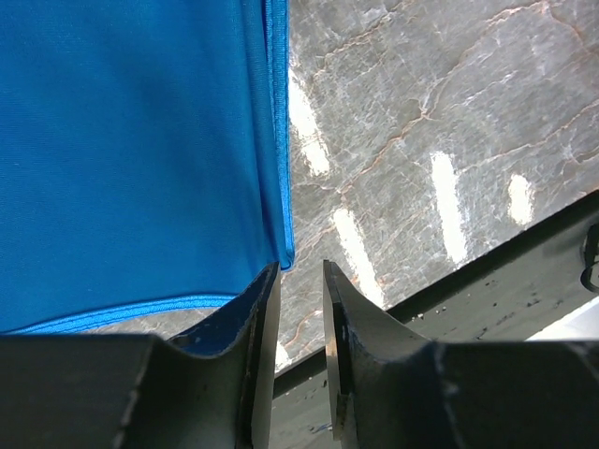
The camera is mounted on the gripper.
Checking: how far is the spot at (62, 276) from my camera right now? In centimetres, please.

14.6 centimetres.

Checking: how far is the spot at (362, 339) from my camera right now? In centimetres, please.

7.6 centimetres.

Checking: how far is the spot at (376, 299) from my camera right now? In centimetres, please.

22.9 centimetres.

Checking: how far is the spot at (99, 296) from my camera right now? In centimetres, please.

15.6 centimetres.

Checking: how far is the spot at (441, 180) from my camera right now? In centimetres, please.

19.5 centimetres.

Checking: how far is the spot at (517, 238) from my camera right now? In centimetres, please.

25.0 centimetres.

